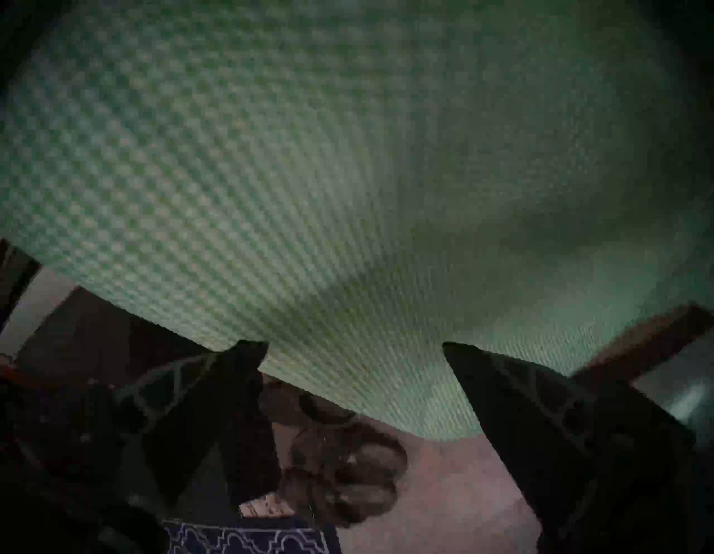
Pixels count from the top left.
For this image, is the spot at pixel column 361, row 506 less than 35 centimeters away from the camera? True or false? False.
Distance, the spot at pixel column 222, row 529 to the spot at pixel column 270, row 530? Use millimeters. 147 millimeters.
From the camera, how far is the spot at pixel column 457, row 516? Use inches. 17.6 inches.
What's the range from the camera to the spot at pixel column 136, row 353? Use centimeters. 38.8 centimeters.
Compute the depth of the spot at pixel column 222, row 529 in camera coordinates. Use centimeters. 54.5 centimeters.
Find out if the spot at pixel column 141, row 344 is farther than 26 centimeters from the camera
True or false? True.
